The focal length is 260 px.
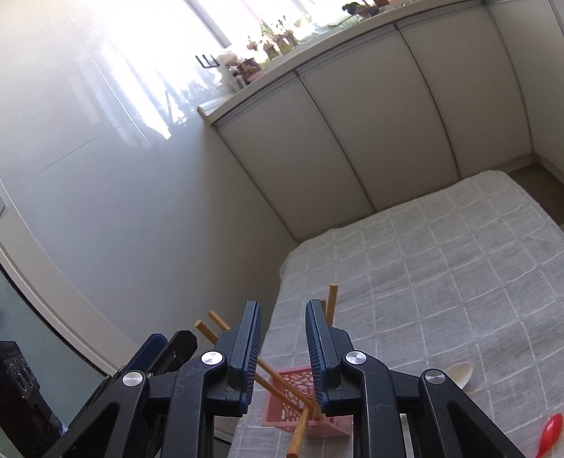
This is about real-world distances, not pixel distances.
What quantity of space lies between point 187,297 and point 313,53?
84.3 centimetres

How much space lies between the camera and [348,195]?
3.323 ft

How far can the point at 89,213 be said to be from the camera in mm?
463

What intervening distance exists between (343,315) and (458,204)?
1.067 ft

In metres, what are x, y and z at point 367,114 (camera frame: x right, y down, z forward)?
(0.287, -0.428, 0.805)

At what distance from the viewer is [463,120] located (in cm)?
71.0

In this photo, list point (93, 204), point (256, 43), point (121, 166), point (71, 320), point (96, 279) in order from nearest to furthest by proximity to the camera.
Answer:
1. point (71, 320)
2. point (96, 279)
3. point (93, 204)
4. point (121, 166)
5. point (256, 43)

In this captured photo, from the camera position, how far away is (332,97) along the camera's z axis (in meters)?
0.797

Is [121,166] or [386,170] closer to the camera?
[121,166]

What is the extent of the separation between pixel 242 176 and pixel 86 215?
0.655 meters

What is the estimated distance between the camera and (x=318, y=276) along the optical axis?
1.826 ft

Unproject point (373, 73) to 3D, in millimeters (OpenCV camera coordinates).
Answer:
(297, -545, 711)

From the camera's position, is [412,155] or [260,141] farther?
[260,141]

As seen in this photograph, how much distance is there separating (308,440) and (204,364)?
326mm

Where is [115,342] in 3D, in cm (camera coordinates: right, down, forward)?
(-27.6, 17.1, 33.8)

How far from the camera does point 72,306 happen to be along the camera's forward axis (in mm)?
296

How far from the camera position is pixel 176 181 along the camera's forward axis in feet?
2.368

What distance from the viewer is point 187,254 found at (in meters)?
0.682

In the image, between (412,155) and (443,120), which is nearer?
(443,120)

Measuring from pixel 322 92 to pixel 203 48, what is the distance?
0.784 m

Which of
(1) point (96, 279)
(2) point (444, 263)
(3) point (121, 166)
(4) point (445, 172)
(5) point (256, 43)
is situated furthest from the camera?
(5) point (256, 43)

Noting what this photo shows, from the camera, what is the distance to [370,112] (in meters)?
0.798

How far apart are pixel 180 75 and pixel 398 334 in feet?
3.680
